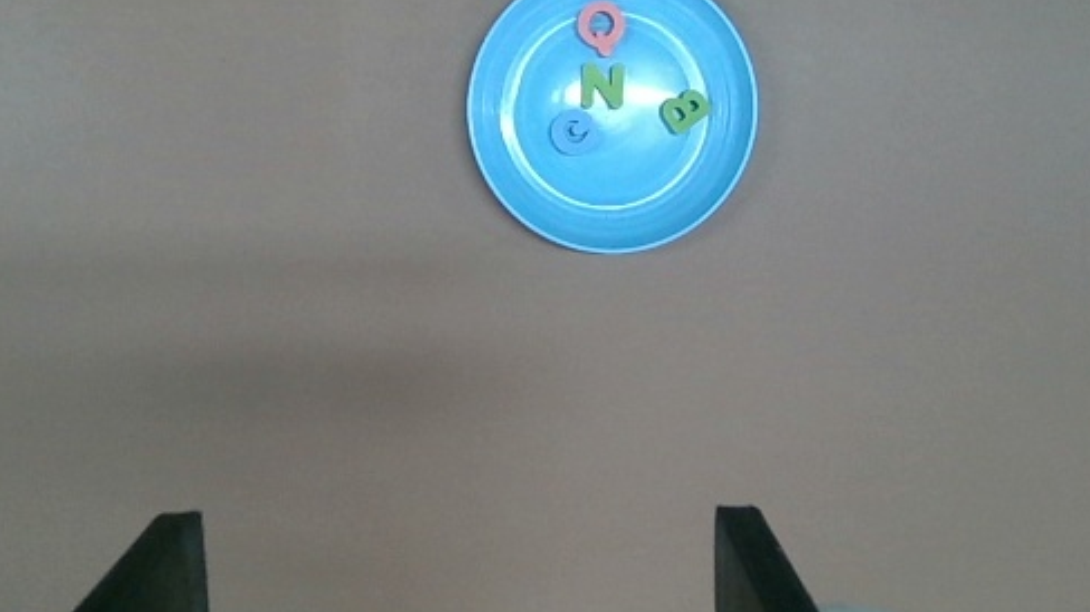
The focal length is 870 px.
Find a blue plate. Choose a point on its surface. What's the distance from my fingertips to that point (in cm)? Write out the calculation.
Where the fingertips would meet: at (460, 523), depth ≈ 16.4 cm
Blue plate: at (613, 103), depth ≈ 60.5 cm
Ahead = object depth − fingertip depth = 60.5 − 16.4 = 44.1 cm
Right of the fingertips ≈ 7.8 cm
Down from the fingertips ≈ -13.3 cm
Total distance = √(ahead² + right² + down²) = √(44.1² + 7.8² + (-13.3)²) = 46.7 cm
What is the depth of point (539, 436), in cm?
62.9
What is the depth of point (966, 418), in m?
0.627
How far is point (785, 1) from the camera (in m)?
0.607
